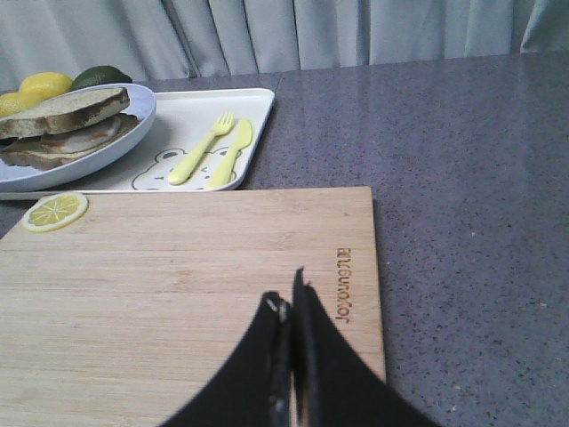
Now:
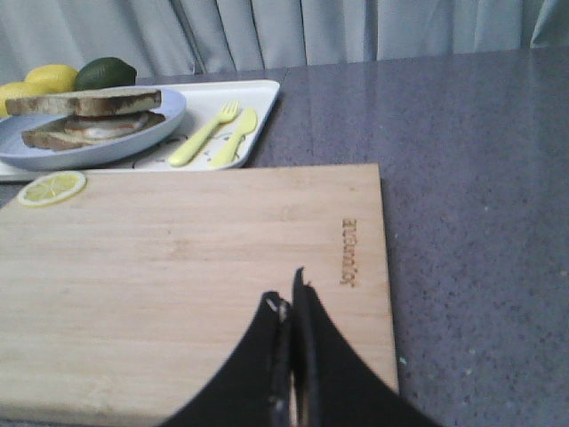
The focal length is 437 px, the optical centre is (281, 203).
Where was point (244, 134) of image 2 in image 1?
[241, 149]
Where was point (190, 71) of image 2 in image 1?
[185, 75]
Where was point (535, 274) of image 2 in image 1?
[517, 305]
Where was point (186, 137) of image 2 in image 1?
[183, 151]
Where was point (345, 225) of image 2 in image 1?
[340, 255]
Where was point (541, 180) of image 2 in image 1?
[526, 203]
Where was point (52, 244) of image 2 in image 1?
[60, 274]
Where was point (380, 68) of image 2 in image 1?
[373, 74]
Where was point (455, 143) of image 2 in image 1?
[445, 161]
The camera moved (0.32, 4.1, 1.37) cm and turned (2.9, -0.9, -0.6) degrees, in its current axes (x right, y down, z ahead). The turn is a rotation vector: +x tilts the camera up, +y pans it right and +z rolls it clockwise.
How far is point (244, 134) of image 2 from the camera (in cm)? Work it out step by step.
Match in image 1: (241, 149)
Lens distortion: small
Corrected for the turn = (241, 149) rotated by (-2.9, 0.9, 0.6) degrees = (249, 171)
Parallax in y = 171 − 134 = 37 px
Pixels from centre = 171 − 203 = -32 px
Depth = (focal length × move down − pixels from centre × move ahead) ÷ parallax = (437 × 4.1 − (-32) × 1.37) ÷ 37 = (1791.7 − (-43.84)) ÷ 37 = 1835.54 ÷ 37 = 49.6 cm
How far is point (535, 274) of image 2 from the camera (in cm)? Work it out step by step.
Match in image 1: (517, 305)
Lens distortion: small
Corrected for the turn = (517, 305) rotated by (-2.9, 0.9, 0.6) degrees = (528, 332)
Parallax in y = 332 − 274 = 58 px
Pixels from centre = 332 − 203 = 129 px
Depth = (focal length × move down − pixels from centre × move ahead) ÷ parallax = (437 × 4.1 − 129 × 1.37) ÷ 58 = (1791.7 − 176.73) ÷ 58 = 1614.97 ÷ 58 = 27.8 cm
